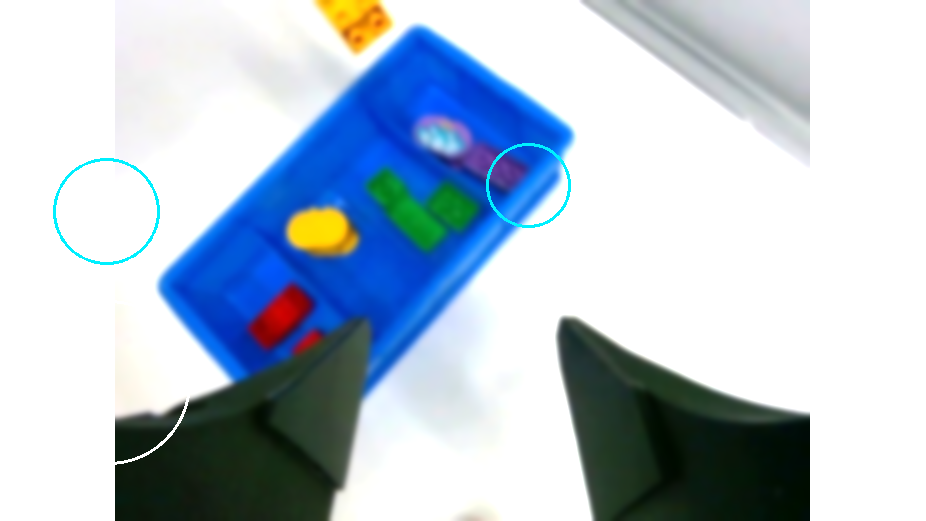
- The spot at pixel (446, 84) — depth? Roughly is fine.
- 18 inches
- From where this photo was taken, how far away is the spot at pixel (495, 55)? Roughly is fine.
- 19 inches
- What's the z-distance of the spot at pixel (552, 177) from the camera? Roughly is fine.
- 17 inches
